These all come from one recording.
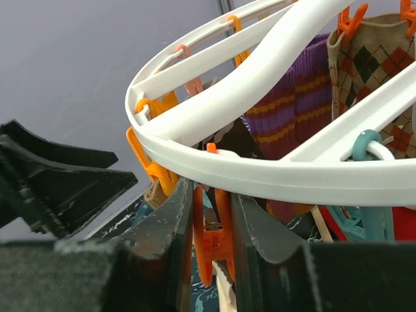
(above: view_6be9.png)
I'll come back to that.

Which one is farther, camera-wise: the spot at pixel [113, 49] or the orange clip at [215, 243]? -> the spot at pixel [113, 49]
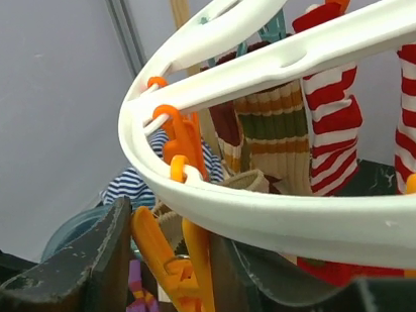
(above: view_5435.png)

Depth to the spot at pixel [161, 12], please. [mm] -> 721 mm
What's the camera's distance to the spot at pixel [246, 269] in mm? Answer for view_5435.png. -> 85 mm
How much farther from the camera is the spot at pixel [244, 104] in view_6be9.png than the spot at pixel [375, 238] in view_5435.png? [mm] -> 84 mm
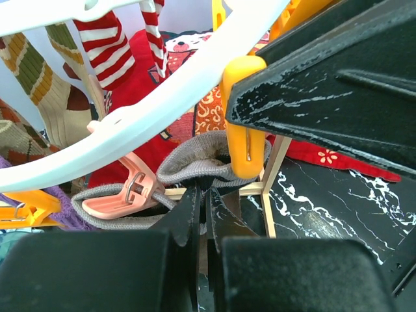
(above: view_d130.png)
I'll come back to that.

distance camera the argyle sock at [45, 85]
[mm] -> 338 mm
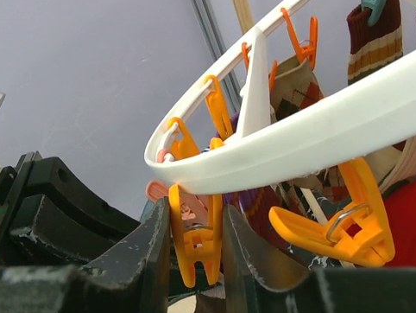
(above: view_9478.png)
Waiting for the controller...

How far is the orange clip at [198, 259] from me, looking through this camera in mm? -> 149 mm
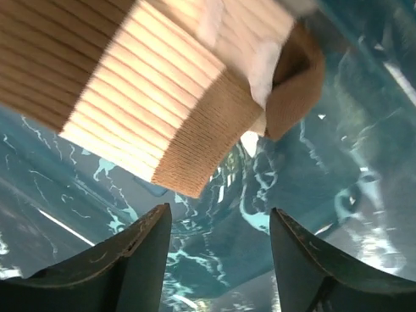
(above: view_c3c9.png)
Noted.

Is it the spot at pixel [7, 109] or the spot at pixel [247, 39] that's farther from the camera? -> the spot at pixel [7, 109]
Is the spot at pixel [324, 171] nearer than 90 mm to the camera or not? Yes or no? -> no
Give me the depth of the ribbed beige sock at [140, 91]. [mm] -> 156 mm
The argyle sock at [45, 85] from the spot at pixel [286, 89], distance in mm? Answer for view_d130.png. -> 364 mm
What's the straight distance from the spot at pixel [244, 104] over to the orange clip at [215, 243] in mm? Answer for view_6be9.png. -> 73 mm
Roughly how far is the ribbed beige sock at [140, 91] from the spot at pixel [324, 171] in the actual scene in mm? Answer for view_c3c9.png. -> 103 mm
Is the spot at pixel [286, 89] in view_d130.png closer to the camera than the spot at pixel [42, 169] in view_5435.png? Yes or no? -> yes
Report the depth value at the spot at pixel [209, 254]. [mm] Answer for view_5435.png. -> 95 mm
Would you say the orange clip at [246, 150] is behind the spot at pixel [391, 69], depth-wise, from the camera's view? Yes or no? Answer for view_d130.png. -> yes
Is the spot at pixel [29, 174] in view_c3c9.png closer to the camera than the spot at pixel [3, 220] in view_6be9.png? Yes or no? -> yes
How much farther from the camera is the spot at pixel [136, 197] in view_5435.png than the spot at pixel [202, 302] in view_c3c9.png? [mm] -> 369 mm
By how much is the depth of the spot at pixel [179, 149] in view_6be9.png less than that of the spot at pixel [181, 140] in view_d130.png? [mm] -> 335 mm
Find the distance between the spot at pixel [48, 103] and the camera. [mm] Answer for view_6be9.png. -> 636 mm
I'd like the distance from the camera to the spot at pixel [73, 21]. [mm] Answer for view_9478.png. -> 645 mm
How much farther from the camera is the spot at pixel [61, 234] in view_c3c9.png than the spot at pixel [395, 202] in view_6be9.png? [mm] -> 142 mm
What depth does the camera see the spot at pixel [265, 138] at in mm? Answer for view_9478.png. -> 112 mm
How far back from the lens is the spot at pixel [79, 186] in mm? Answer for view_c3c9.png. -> 214 mm
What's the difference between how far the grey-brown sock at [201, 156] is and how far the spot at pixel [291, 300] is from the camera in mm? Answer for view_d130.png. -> 109 mm
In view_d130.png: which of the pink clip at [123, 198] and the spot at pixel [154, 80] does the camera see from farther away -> the spot at pixel [154, 80]
